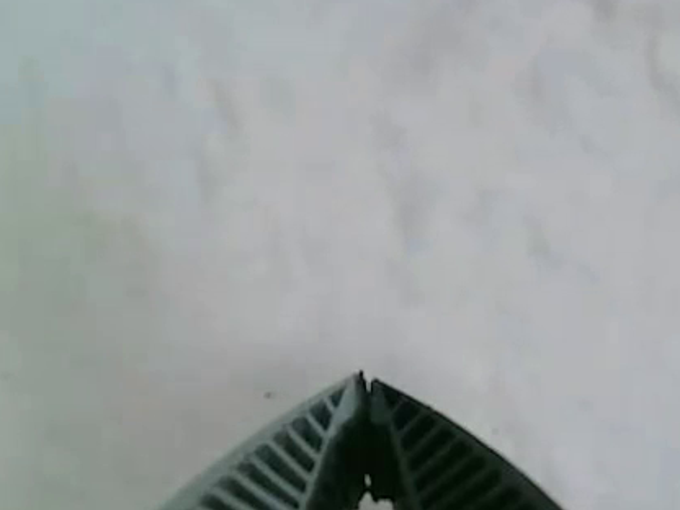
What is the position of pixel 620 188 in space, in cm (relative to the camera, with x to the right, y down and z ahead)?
(5.2, -1.2, 13.4)

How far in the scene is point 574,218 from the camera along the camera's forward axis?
13.5 cm

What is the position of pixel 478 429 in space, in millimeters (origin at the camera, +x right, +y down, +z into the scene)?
(25, 32, 134)

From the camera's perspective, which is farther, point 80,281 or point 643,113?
point 80,281

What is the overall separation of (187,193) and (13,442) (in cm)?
6.5

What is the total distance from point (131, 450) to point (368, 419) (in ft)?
0.201

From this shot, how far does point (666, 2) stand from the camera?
137 millimetres

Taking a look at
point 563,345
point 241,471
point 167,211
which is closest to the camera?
point 241,471

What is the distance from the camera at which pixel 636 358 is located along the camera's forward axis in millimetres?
128

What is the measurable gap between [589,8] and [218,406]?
10.7 centimetres

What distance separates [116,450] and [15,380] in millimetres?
29

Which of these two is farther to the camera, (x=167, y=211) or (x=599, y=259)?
(x=167, y=211)

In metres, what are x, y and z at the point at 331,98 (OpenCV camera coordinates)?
(-0.002, -0.032, 0.153)

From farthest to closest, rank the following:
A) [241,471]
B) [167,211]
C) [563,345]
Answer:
[167,211] > [563,345] > [241,471]

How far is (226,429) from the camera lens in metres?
0.150

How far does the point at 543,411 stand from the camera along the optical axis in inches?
5.17

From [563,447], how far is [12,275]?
12.4cm

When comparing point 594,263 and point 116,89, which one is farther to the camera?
point 116,89

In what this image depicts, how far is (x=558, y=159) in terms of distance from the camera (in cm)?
13.7

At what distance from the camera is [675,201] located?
0.428 ft

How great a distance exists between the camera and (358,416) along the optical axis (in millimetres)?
118

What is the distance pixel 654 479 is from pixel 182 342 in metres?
0.095

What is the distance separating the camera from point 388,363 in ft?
0.464
